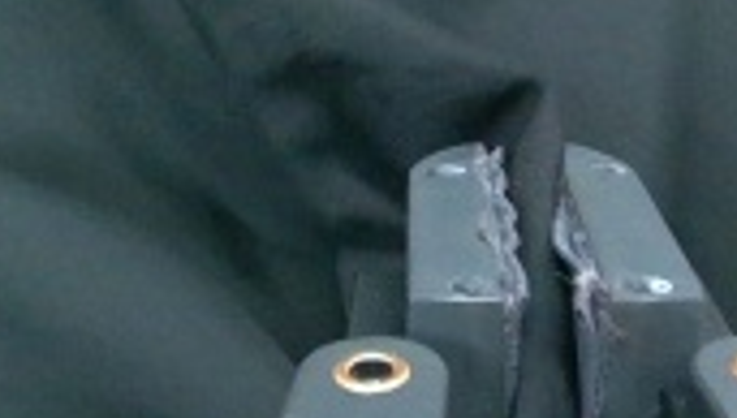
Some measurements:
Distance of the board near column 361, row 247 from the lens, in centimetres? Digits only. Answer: not in this picture
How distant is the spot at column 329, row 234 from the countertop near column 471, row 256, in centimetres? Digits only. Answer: not in the image
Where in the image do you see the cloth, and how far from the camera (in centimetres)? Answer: column 239, row 19, 14.4 centimeters
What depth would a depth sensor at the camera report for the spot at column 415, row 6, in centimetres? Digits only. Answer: 15.3
